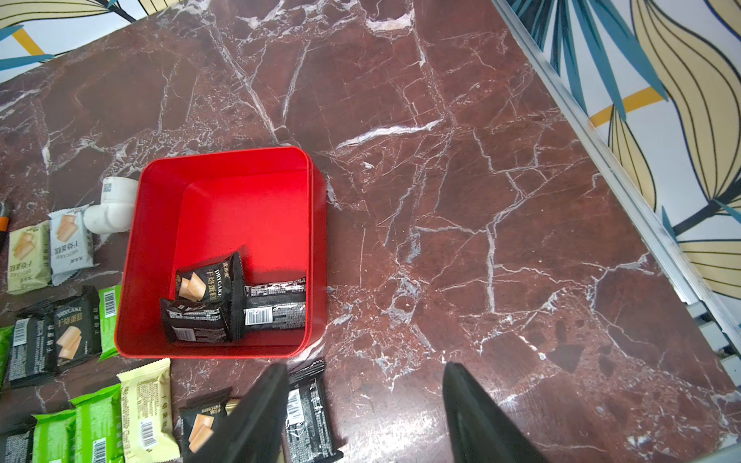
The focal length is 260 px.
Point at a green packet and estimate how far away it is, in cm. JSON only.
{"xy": [98, 438], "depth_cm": 26.6}
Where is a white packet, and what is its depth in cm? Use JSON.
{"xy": [70, 238], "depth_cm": 32.0}
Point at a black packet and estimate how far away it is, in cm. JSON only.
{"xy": [310, 438], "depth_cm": 24.2}
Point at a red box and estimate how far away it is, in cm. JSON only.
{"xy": [220, 201], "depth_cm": 32.0}
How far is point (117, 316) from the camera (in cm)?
24.3
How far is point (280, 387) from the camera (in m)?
0.087
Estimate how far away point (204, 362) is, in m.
0.284
